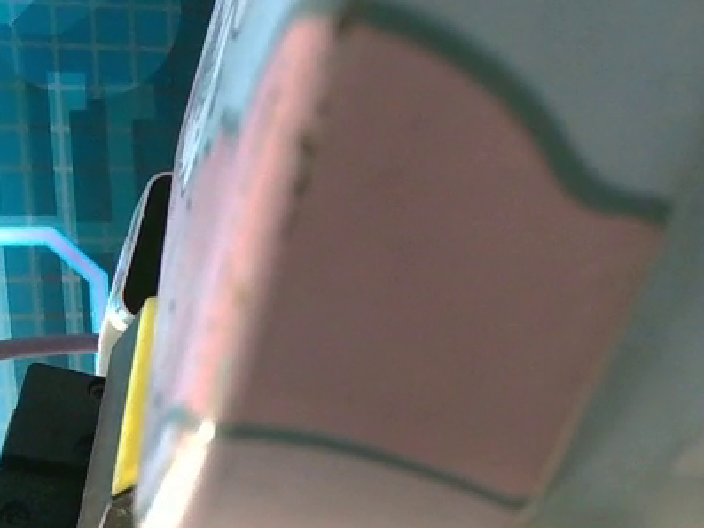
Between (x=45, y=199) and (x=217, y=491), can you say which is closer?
(x=217, y=491)

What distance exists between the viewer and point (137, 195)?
27.32 inches

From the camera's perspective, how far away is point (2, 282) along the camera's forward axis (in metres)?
0.677

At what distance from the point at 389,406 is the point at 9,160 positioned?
2.318 ft

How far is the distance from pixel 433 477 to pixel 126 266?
0.484ft

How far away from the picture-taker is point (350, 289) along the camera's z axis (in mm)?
44

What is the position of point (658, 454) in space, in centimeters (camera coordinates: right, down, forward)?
(2.5, 1.5, 5.4)

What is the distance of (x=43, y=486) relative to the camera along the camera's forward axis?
0.466 ft

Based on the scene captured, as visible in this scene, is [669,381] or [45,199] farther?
[45,199]

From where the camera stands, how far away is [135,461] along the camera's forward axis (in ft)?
0.311

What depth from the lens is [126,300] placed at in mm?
176

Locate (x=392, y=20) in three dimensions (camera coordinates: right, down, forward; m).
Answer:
(0.002, -0.014, 0.040)

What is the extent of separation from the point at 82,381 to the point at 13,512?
0.031 m

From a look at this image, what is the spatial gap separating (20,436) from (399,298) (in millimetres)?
129

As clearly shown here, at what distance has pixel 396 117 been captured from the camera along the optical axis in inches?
1.63

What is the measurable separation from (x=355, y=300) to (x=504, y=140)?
0.044 feet

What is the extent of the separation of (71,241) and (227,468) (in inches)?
27.28

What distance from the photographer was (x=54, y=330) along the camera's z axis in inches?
27.26

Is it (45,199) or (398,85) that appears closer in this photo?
(398,85)

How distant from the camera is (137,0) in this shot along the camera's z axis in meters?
0.671

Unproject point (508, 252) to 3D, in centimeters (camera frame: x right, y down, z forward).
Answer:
(1.0, -0.1, 4.5)
